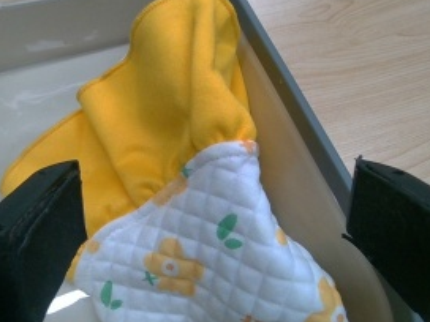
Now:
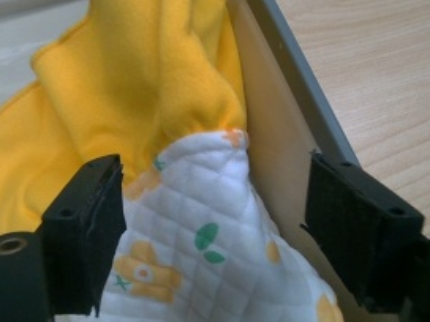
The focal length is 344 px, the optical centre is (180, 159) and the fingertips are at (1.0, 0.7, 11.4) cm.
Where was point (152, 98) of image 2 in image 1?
[182, 119]
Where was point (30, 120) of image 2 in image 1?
[71, 142]
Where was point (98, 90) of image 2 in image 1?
[133, 116]
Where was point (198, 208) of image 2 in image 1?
[220, 203]
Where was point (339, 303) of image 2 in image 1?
[337, 287]
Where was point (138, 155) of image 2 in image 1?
[166, 168]
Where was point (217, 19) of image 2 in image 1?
[230, 61]
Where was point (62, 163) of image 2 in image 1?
[98, 177]
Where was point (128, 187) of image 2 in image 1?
[157, 194]
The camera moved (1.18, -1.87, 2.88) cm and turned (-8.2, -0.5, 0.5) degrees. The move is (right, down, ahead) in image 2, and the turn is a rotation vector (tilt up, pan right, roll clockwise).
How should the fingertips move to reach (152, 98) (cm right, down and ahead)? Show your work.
Match in image 1: (182, 119)
Lens distortion: small
With the camera's turn undone = (182, 119) rotated by (8.2, 0.5, -0.5) degrees = (185, 68)
Disparity in x = 185 − 152 = 33 px
Pixels from centre = 185 − 180 = 5 px
Depth = (focal length × move right − pixels from centre × move ahead) / disparity = (344 × 1.18 − 5 × 2.88) / 33 = (405.92 − 14.4) / 33 = 391.52 / 33 = 11.9 cm
Right of the camera = (x − centre x) × depth / focal length = (152 − 180) × 11.9 / 344 = -1.0 cm
Down from the camera = (y − centre y) × depth / focal length = (98 − 159) × 11.9 / 344 = -2.1 cm
From the fingertips = (right, down, depth) − fingertips = (-1.0, -2.1, 11.9) − (1.0, 0.7, 11.4) = (-2.0, -2.8, 0.5) cm
If I closed now, would that point be between the fingertips? no
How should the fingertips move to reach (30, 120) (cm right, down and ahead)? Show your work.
Match in image 1: (71, 142)
Lens distortion: small
With the camera's turn undone = (71, 142) rotated by (8.2, 0.5, -0.5) degrees = (72, 93)
Disparity in x = 72 − 30 = 42 px
Pixels from centre = 72 − 180 = -108 px
Depth = (focal length × move right − pixels from centre × move ahead) / disparity = (344 × 1.18 − (-108) × 2.88) / 42 = (405.92 − (-311.04)) / 42 = 716.96 / 42 = 17.1 cm
Right of the camera = (x − centre x) × depth / focal length = (30 − 180) × 17.1 / 344 = -7.5 cm
Down from the camera = (y − centre y) × depth / focal length = (120 − 159) × 17.1 / 344 = -1.9 cm
From the fingertips = (right, down, depth) − fingertips = (-7.5, -1.9, 17.1) − (1.0, 0.7, 11.4) = (-8.5, -2.6, 5.7) cm
If I closed now, would that point be between the fingertips? no
